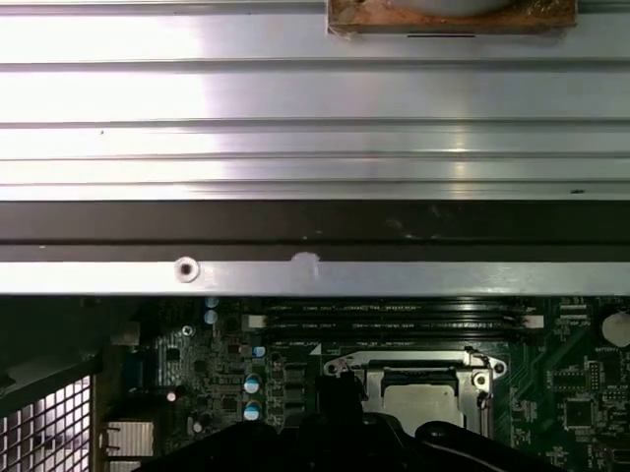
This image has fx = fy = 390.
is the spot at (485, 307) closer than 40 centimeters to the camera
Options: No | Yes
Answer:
Yes
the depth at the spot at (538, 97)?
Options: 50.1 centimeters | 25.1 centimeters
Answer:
25.1 centimeters
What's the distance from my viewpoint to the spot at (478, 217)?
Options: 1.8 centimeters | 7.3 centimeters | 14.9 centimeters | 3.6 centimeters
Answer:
7.3 centimeters
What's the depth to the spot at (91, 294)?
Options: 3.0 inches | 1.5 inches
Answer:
3.0 inches
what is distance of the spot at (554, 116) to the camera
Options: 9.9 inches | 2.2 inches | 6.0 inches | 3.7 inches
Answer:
9.9 inches
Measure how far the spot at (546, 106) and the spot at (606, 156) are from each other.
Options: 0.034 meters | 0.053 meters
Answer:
0.053 meters
